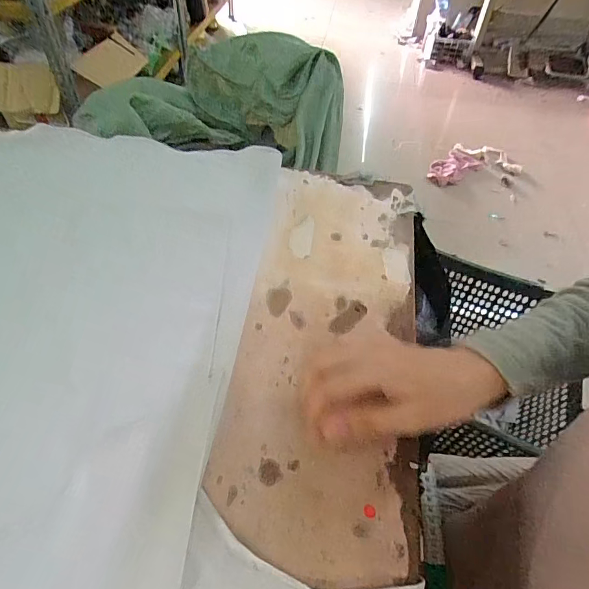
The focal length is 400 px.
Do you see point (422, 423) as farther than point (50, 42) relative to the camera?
No

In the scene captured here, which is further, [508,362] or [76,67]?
[76,67]

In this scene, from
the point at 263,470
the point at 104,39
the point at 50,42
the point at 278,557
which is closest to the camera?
the point at 278,557

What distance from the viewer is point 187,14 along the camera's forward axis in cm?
220.8

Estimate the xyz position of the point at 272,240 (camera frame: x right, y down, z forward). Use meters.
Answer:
(-0.022, -0.054, 0.409)

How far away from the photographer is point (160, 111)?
2.242 feet

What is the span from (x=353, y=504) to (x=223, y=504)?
0.085m

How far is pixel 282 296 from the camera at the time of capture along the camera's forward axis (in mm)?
365

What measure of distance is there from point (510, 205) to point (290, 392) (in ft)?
5.382

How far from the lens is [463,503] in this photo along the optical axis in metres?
0.400

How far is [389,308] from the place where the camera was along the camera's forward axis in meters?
0.366

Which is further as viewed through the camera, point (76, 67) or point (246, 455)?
point (76, 67)

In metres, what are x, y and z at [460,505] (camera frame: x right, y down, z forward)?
(0.165, 0.209, 0.400)

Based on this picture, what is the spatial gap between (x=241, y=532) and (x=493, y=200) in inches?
67.03

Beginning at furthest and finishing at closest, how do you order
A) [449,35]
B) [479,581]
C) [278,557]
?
[449,35] → [479,581] → [278,557]

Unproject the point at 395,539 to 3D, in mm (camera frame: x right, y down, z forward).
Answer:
(63, 153, 253)

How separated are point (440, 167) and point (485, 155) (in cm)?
24.3

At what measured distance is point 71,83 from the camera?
1.265 metres

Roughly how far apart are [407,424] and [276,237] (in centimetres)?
23.0

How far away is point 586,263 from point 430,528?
1424 mm

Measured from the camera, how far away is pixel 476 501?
0.392 m

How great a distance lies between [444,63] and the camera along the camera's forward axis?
225.7 centimetres

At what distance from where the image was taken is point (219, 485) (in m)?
0.265
